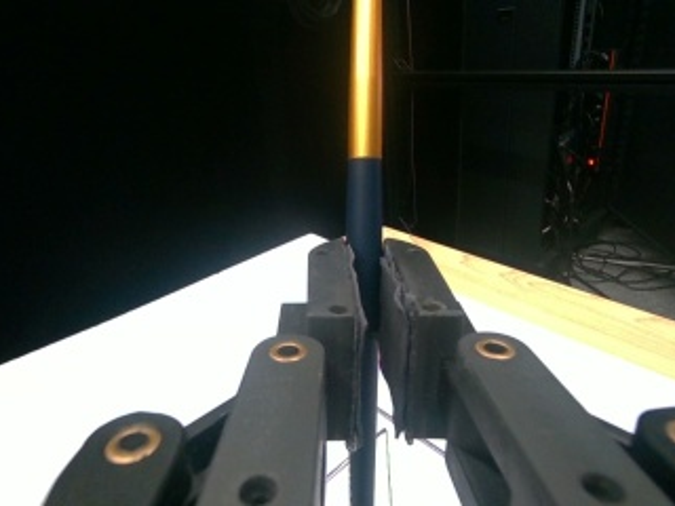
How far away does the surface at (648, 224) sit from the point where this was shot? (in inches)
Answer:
63.1 inches
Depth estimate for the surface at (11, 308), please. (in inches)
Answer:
32.4 inches
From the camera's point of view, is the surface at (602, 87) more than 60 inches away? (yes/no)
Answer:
no
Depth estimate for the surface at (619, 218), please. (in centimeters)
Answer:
184.0 centimeters
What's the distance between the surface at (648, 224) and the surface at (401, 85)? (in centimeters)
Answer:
101.4 centimeters
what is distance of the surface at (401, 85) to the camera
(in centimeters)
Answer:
130.5 centimeters
